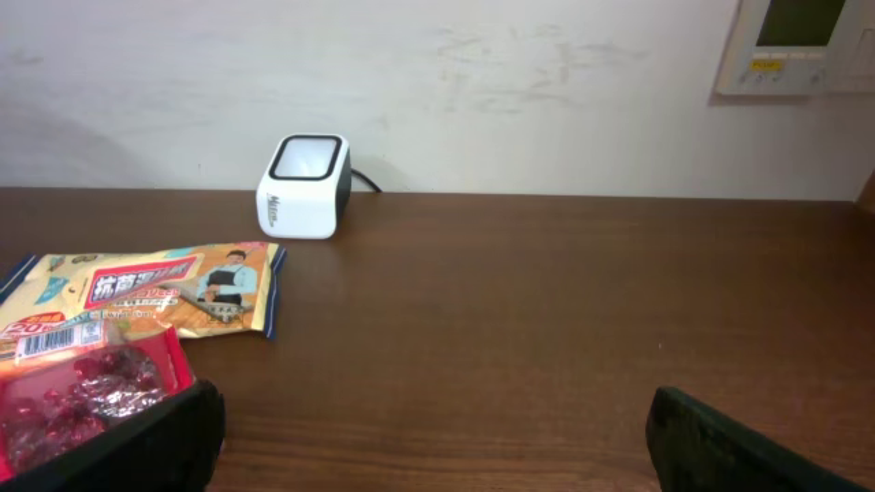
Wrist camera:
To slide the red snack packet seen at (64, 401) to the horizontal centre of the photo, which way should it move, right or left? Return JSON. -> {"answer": "right"}
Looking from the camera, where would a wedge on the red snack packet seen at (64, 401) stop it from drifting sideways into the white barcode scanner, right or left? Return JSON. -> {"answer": "right"}
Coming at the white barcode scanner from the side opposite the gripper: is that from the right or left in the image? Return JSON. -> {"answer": "left"}
